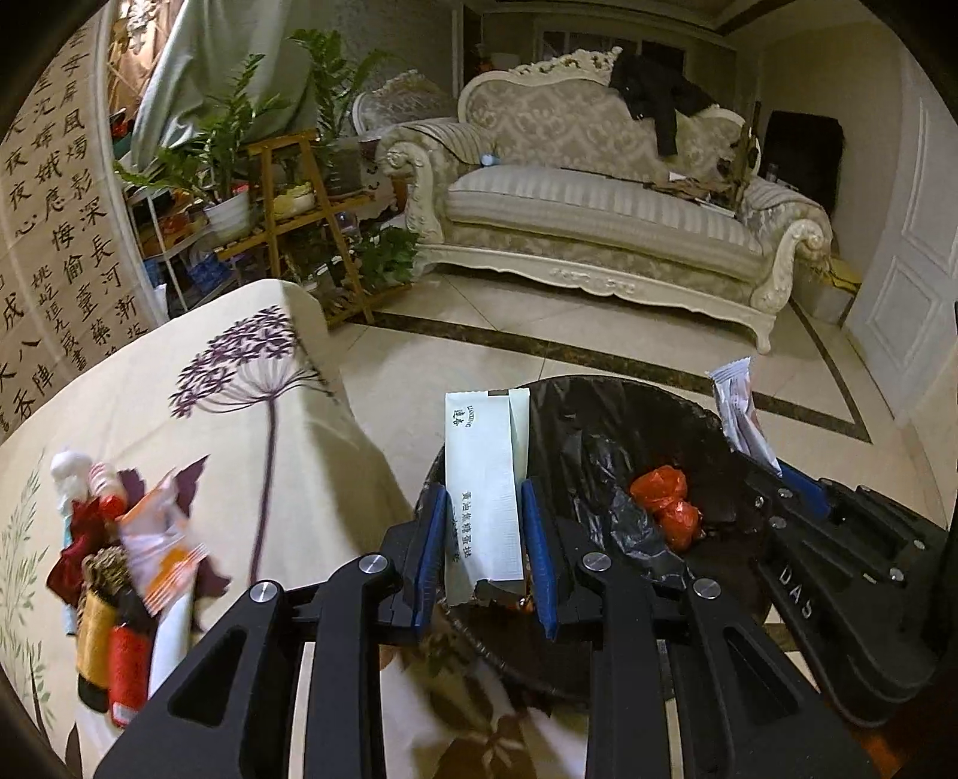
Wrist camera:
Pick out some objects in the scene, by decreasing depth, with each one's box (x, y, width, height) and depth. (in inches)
beige sofa: [377, 49, 455, 305]; 49.2 in
green potted plant: [353, 226, 66, 65]; 48.8 in
black trash bin: [446, 376, 323, 326]; 13.0 in
orange plastic wrapper: [629, 465, 58, 50]; 11.7 in
red crumpled wrapper: [629, 465, 72, 88]; 11.6 in
orange plastic wrapper: [654, 500, 47, 53]; 10.9 in

